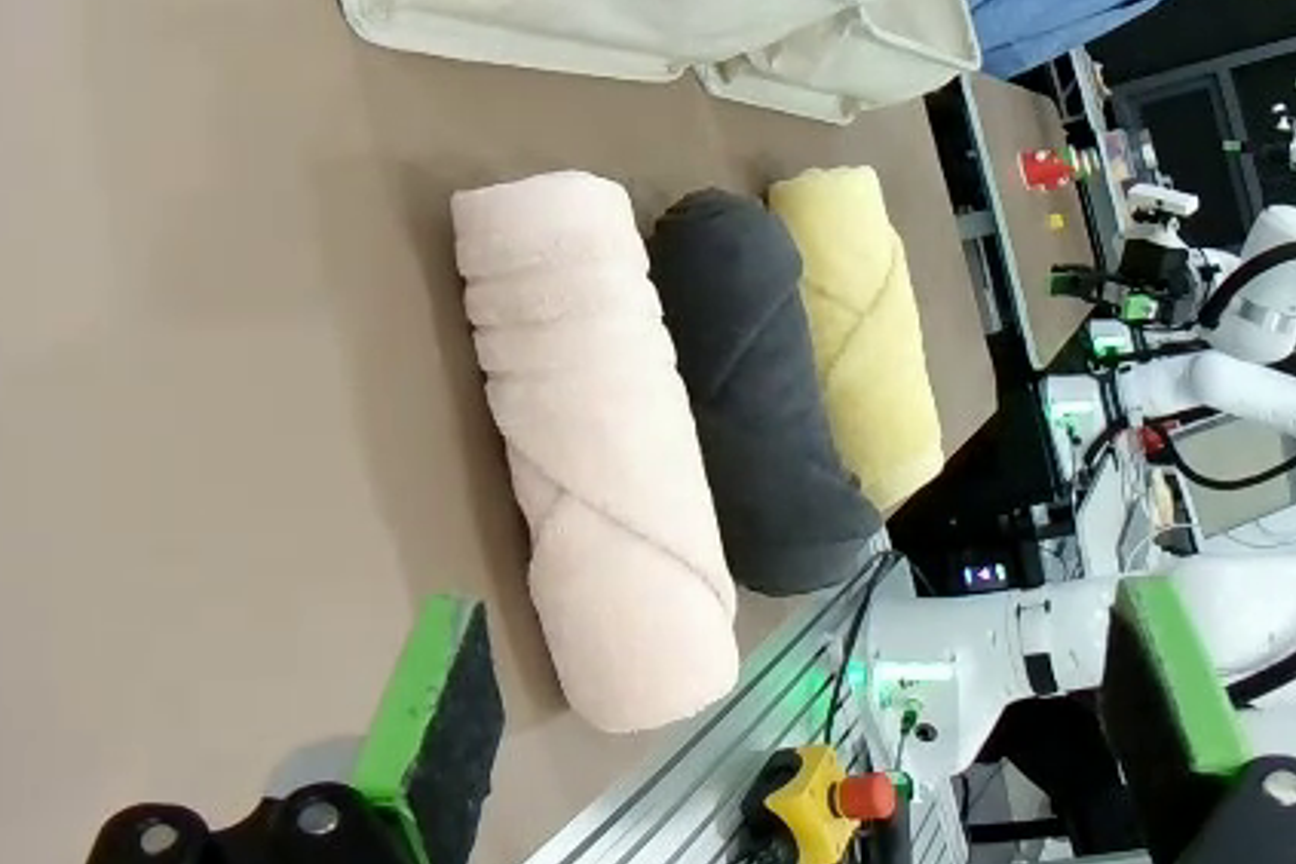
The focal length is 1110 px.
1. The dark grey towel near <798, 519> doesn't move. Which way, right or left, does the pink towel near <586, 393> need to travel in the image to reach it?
right
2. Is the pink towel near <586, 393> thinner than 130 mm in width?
yes
